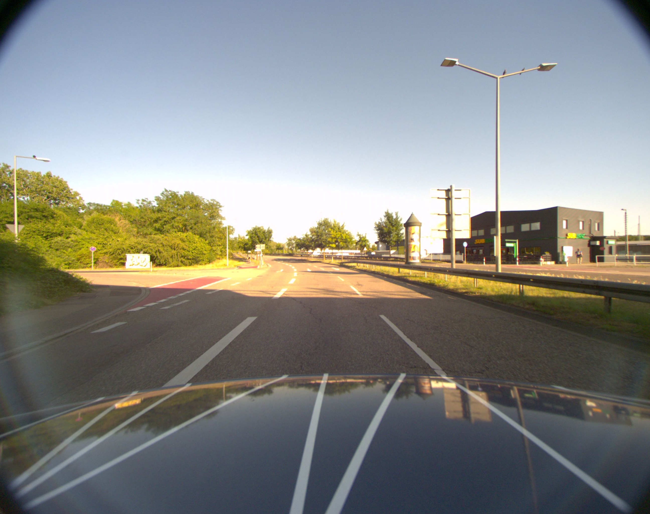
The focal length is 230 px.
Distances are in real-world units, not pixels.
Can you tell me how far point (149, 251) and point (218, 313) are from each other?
1340 inches

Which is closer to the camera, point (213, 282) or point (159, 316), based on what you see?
point (159, 316)

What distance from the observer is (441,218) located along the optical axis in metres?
13.9

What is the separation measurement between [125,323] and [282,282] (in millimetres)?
9770

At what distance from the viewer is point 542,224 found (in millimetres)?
30427

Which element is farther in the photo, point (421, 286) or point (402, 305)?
point (421, 286)

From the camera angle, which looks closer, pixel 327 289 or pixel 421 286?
pixel 421 286

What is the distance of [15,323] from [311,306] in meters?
7.90

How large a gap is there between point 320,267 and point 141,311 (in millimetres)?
23908

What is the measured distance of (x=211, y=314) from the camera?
708 centimetres

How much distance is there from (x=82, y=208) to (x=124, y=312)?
8203 cm

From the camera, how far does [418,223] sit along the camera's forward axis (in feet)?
71.4

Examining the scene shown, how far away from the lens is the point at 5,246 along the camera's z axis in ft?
28.3

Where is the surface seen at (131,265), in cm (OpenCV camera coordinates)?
(-2781, 89, 3253)

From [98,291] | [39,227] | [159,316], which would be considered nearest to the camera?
[159,316]

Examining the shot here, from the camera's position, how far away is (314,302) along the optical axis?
8.36 metres

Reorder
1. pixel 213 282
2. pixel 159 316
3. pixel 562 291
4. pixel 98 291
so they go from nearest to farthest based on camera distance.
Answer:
pixel 562 291, pixel 159 316, pixel 98 291, pixel 213 282

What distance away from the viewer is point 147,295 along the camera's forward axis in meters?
10.9

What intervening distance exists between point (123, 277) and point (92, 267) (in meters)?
21.1

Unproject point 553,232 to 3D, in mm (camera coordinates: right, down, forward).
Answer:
(29429, -3443, 29513)

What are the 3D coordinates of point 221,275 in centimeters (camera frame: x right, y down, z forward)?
(-975, 150, 2130)

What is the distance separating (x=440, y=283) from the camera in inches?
417

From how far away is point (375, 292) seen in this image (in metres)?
10.0
